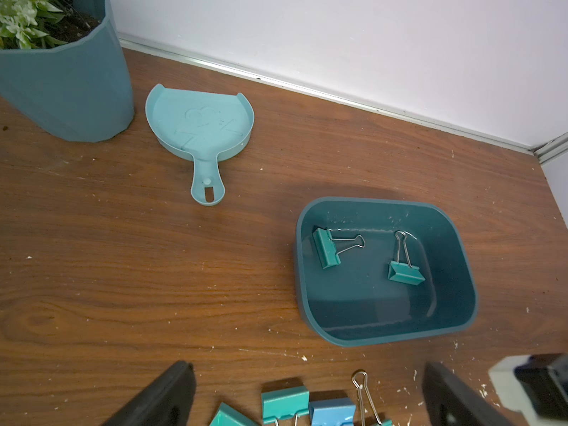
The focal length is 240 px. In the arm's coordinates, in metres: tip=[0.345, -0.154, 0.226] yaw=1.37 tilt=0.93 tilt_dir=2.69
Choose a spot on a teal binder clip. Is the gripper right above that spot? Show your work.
Teal binder clip: at (287, 403)
Going straight down, the gripper lands at: (246, 350)
Offset right in the picture ≈ 0.047 m
Offset up in the picture ≈ -0.050 m
Picture right, in the arm's axes = (cos(yaw), sin(yaw)) = (cos(1.37), sin(1.37)) = (0.199, 0.980)
Picture up, in the arm's axes = (-sin(yaw), cos(yaw)) = (-0.980, 0.199)
Move = offset right × picture right + offset up × picture up = 0.047 × (0.199, 0.980) + (-0.050) × (-0.980, 0.199) = (0.058, 0.036) m
Goal = tip + move = (0.345, -0.154) + (0.058, 0.036) = (0.403, -0.118) m
Length of the move = √(0.058² + 0.036²) = 0.068 m
Lined up (within 0.02 m)? 0.068 ≥ 0.02, so no
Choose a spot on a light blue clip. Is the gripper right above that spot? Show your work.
Light blue clip: at (331, 411)
Going straight down, the gripper lands at: (246, 350)
Offset right in the picture ≈ 0.099 m
Offset up in the picture ≈ -0.059 m
Picture right, in the arm's axes = (cos(yaw), sin(yaw)) = (cos(1.37), sin(1.37)) = (0.199, 0.980)
Picture up, in the arm's axes = (-sin(yaw), cos(yaw)) = (-0.980, 0.199)
Move = offset right × picture right + offset up × picture up = 0.099 × (0.199, 0.980) + (-0.059) × (-0.980, 0.199) = (0.078, 0.085) m
Goal = tip + move = (0.345, -0.154) + (0.078, 0.085) = (0.423, -0.069) m
Length of the move = √(0.078² + 0.085²) = 0.115 m
Lined up (within 0.02 m)? 0.115 ≥ 0.02, so no
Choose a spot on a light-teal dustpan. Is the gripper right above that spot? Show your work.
Light-teal dustpan: at (201, 125)
Going straight down, the gripper lands at: (246, 350)
Offset right in the picture ≈ -0.093 m
Offset up in the picture ≈ 0.282 m
Picture right, in the arm's axes = (cos(yaw), sin(yaw)) = (cos(1.37), sin(1.37)) = (0.199, 0.980)
Picture up, in the arm's axes = (-sin(yaw), cos(yaw)) = (-0.980, 0.199)
Move = offset right × picture right + offset up × picture up = -0.093 × (0.199, 0.980) + 0.282 × (-0.980, 0.199) = (-0.295, -0.035) m
Goal = tip + move = (0.345, -0.154) + (-0.295, -0.035) = (0.050, -0.189) m
Length of the move = √((-0.295)² + (-0.035)²) = 0.297 m
Lined up (within 0.02 m)? 0.297 ≥ 0.02, so no
